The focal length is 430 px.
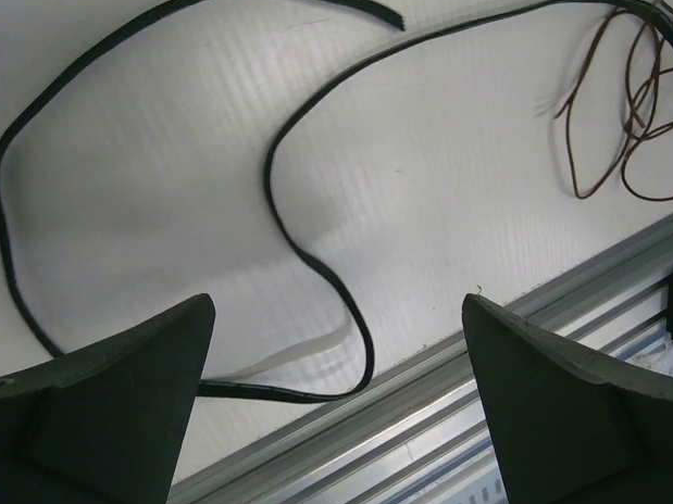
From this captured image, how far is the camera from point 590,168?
0.236 m

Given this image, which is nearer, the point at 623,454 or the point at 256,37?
the point at 623,454

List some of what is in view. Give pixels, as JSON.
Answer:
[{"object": "brown cables", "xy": [632, 109]}, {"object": "black cable", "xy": [269, 177]}]

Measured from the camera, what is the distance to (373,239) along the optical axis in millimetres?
204

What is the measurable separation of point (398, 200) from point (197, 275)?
97 millimetres

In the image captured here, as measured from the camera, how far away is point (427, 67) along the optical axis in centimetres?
18.4

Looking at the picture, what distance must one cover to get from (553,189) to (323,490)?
0.218 metres

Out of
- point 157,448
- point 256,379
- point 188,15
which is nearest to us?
point 157,448

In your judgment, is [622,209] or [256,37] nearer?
[256,37]

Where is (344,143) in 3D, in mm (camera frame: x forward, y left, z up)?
(183, -2, 46)

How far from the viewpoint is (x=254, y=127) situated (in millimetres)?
168

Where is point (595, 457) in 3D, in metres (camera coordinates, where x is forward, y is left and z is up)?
(0.072, -0.044, -0.035)

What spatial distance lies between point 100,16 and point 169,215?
0.070 m

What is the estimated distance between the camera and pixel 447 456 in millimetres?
281

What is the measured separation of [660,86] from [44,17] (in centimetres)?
28.7

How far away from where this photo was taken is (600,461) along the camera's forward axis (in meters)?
0.070

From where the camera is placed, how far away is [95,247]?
6.36 inches

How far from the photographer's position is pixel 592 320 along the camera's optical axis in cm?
28.4
